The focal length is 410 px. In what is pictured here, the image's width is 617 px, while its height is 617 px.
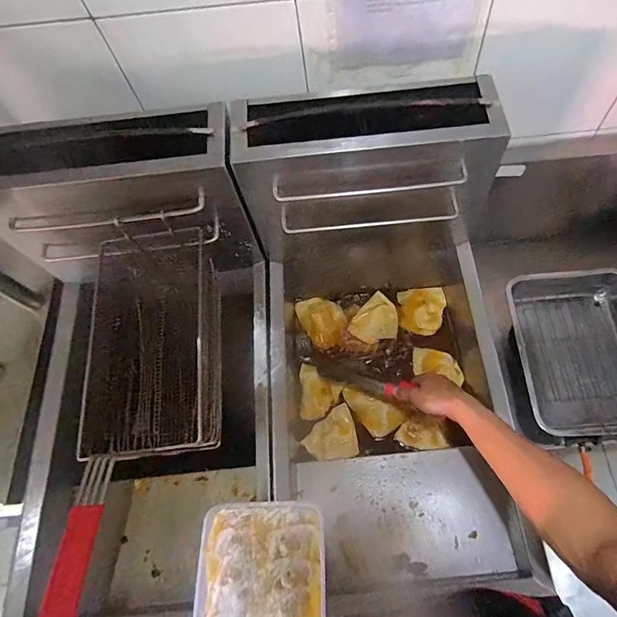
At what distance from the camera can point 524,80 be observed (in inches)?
36.58

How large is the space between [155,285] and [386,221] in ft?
1.402

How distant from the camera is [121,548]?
2.304ft

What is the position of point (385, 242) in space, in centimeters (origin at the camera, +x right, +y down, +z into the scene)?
(18.1, -14.4, 93.1)

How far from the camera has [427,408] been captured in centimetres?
61.4

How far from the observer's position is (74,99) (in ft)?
2.589

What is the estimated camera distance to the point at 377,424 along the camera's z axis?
0.827 metres

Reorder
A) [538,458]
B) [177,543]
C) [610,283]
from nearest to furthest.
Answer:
[538,458] < [177,543] < [610,283]

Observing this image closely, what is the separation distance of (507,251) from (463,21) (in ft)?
2.118

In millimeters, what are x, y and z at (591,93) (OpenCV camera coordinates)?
(591, -443, 833)

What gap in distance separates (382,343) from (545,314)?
0.350m

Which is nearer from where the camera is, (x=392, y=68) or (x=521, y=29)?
(x=392, y=68)

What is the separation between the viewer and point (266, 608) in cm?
53.6

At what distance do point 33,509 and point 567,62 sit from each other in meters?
1.291

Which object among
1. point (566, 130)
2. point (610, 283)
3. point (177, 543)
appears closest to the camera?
point (177, 543)

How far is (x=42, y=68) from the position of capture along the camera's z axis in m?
0.750

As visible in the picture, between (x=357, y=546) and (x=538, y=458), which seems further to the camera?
(x=357, y=546)

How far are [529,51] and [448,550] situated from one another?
40.11 inches

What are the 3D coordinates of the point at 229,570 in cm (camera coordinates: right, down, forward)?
(-10.7, 36.4, 55.7)

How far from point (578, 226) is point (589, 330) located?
374mm

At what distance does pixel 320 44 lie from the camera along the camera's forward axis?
0.690 metres

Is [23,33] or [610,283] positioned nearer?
[23,33]

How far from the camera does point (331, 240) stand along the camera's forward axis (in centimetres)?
94.3
